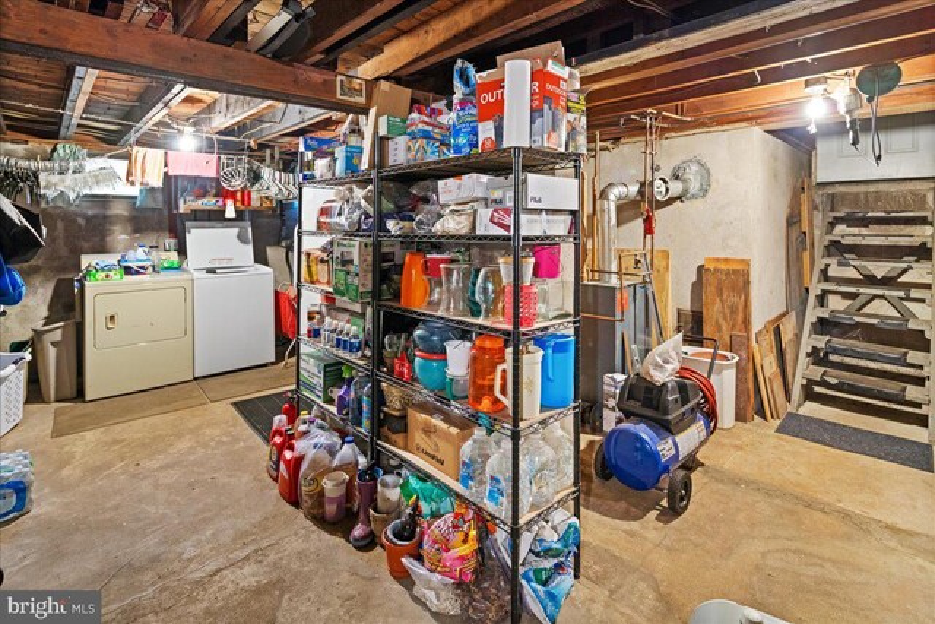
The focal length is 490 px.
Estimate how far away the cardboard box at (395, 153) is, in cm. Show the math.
Edge pixels: (395, 137), (395, 166)
Actual size ≈ 13.9 cm
Size in pixels = 166 - 137 = 29 px
Depth = focal length · actual size / size in pixels = 490 · 13.9 / 29 = 234.9 cm
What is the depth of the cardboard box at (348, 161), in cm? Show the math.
Edge pixels: (348, 144), (348, 175)
Actual size ≈ 16.8 cm
Size in pixels = 175 - 144 = 31 px
Depth = focal length · actual size / size in pixels = 490 · 16.8 / 31 = 265.5 cm
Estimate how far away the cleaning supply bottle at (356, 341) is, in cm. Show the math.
Edge pixels: (356, 326), (354, 356)
Actual size ≈ 16.2 cm
Size in pixels = √((356 - 354)² + (356 - 326)²) = 30 px
Depth = focal length · actual size / size in pixels = 490 · 16.2 / 30 = 264.6 cm
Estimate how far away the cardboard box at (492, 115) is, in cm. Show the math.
Edge pixels: (489, 70), (489, 151)
Actual size ≈ 29.3 cm
Size in pixels = 151 - 70 = 81 px
Depth = focal length · actual size / size in pixels = 490 · 29.3 / 81 = 177.2 cm
